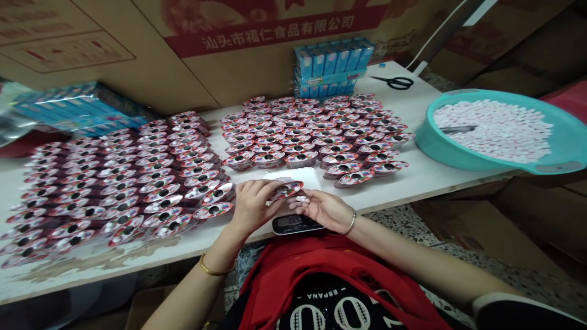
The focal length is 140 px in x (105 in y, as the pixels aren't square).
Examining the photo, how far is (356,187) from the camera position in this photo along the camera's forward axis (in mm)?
390

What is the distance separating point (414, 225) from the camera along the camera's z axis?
921 mm

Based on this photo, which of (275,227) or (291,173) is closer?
(275,227)

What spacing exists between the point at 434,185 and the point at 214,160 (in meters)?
0.615

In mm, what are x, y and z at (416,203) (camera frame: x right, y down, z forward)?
(802, 328, 920)

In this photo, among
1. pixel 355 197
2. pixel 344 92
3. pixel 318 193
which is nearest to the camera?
pixel 318 193

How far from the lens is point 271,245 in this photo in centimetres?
38.4

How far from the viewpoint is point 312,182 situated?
368mm

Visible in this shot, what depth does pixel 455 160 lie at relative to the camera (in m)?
0.369

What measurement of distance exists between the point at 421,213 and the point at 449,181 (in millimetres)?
764

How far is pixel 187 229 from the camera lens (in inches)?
13.42

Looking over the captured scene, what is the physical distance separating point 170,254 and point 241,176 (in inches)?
11.52

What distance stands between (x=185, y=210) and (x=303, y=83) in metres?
0.572

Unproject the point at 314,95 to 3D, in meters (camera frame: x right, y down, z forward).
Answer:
(0.080, -0.329, 0.514)

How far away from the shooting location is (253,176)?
16.52 inches

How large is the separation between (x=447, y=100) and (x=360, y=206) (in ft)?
1.521

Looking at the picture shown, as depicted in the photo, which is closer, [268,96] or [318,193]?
[318,193]

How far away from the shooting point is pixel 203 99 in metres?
0.522

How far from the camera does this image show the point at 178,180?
1.290 feet

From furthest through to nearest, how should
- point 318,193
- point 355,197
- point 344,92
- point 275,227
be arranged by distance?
1. point 344,92
2. point 355,197
3. point 275,227
4. point 318,193

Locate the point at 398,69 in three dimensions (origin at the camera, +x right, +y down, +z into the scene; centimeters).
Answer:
(46.0, -54.4, 61.4)

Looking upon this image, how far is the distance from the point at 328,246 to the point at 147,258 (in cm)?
44.1

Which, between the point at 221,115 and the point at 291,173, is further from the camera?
the point at 221,115
